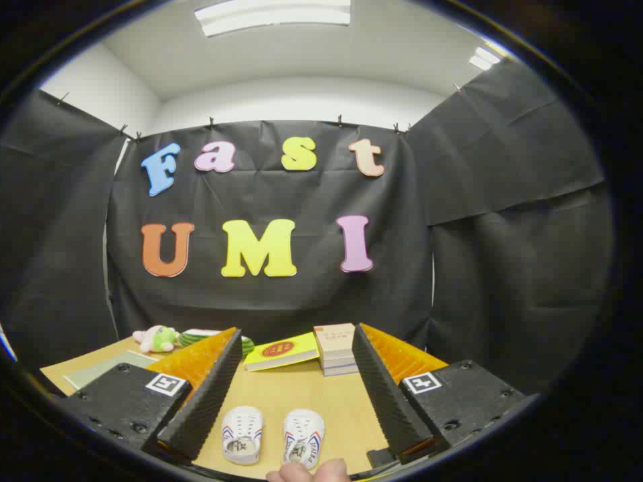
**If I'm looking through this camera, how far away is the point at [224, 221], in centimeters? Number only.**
94.7

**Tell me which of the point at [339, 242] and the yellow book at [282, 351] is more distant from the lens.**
point at [339, 242]

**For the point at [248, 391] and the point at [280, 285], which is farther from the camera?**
point at [280, 285]

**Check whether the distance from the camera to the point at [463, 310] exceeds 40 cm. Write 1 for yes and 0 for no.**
1

